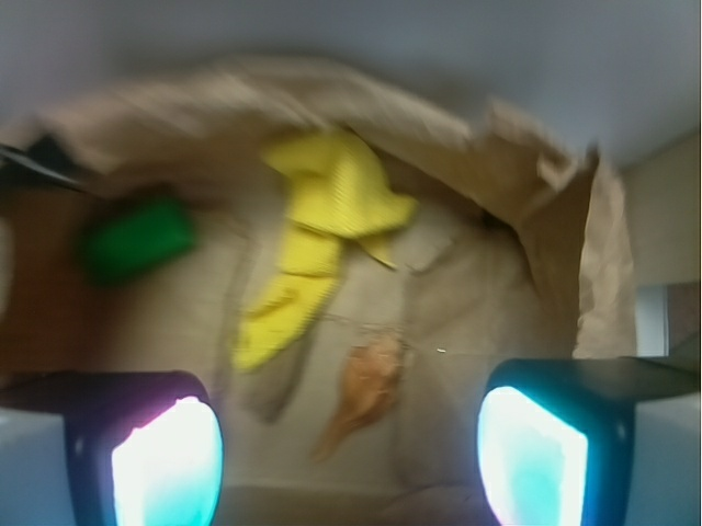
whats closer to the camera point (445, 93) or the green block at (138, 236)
point (445, 93)
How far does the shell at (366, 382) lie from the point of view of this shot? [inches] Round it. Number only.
7
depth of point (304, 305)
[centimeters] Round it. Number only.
20
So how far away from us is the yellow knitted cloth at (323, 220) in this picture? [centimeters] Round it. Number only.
18
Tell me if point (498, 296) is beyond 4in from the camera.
yes
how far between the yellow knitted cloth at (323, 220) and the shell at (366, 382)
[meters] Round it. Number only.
0.09
